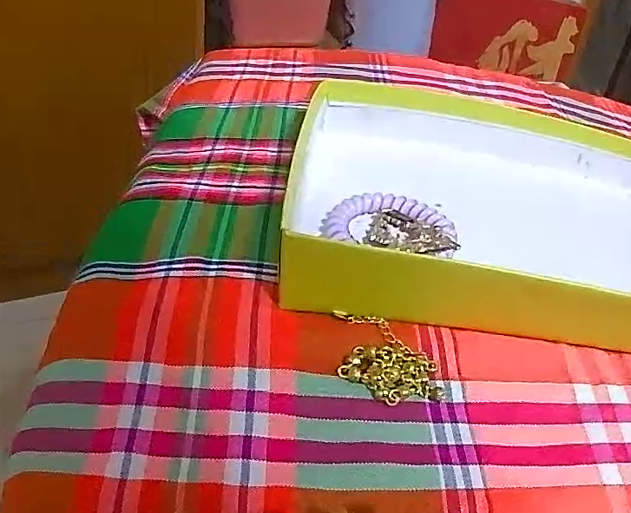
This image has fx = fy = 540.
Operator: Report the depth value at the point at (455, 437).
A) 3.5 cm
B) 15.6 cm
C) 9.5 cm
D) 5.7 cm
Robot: B
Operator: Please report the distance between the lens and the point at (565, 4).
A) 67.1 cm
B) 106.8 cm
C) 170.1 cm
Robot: B
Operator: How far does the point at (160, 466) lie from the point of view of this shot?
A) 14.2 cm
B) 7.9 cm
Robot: A
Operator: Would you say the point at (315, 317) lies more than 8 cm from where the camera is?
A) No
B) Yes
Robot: B
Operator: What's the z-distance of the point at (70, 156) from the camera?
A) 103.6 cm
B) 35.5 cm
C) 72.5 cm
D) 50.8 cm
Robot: C
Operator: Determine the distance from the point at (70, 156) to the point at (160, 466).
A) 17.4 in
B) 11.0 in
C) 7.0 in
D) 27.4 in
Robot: D
